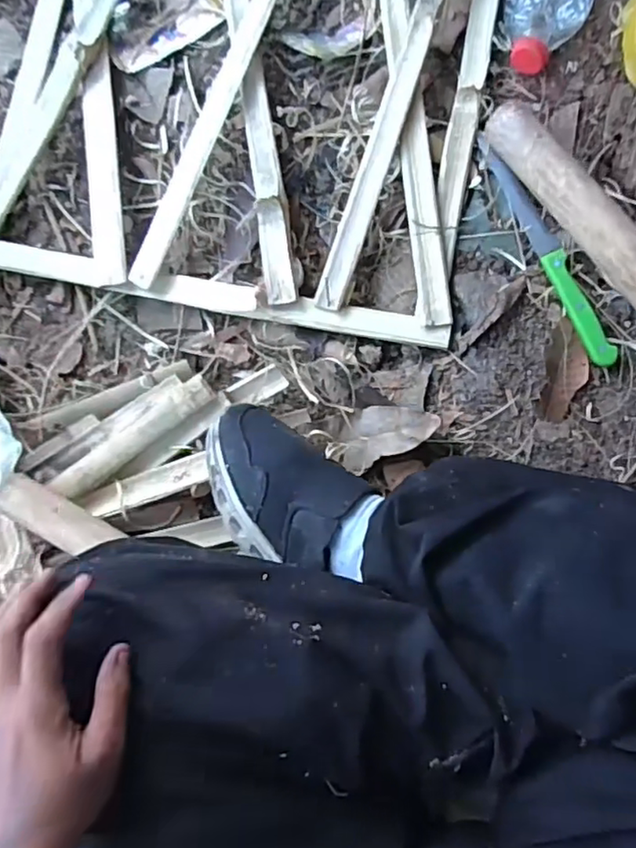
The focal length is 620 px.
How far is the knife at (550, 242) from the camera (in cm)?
58.4
